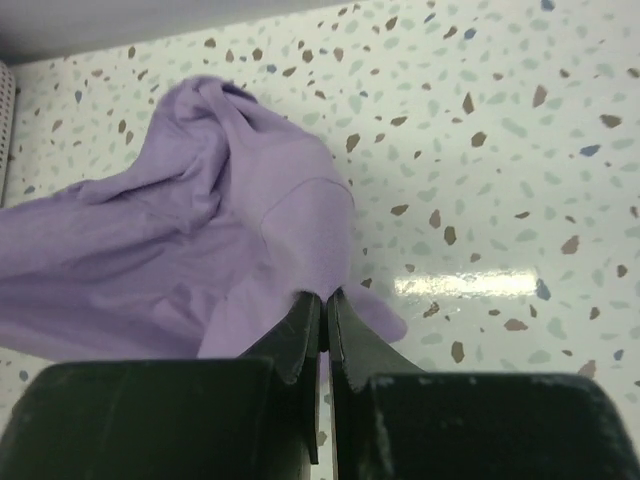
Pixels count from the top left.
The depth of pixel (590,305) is 37.2 centimetres.
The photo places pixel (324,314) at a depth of 11.4 centimetres.
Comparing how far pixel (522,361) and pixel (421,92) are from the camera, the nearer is pixel (522,361).
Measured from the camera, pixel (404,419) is 3.1 centimetres away.
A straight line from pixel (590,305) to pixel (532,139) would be 17.9 centimetres long.
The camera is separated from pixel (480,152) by 42.6 centimetres.
